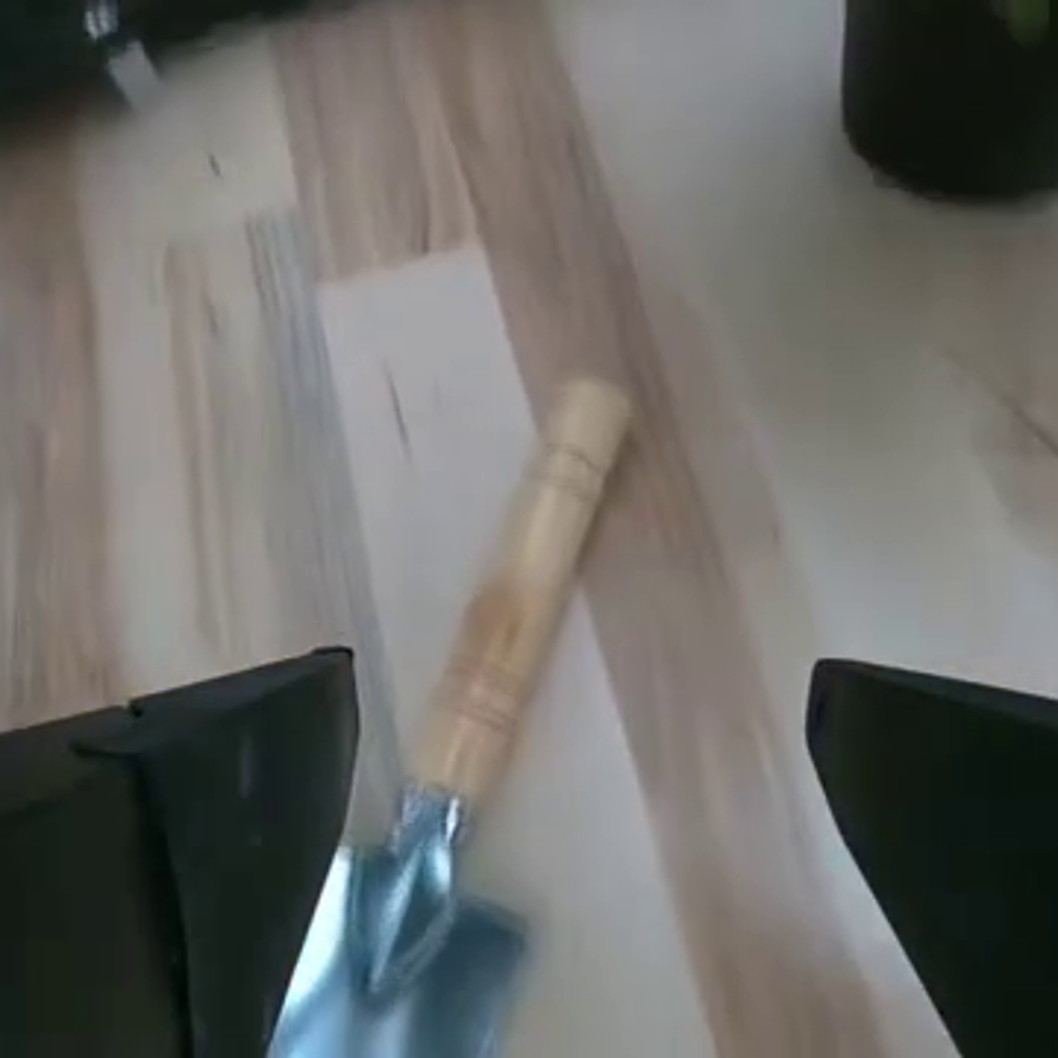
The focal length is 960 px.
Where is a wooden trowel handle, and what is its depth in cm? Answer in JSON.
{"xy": [512, 615], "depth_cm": 19.8}
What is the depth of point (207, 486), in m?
0.230
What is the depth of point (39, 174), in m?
0.285
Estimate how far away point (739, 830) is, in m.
0.180
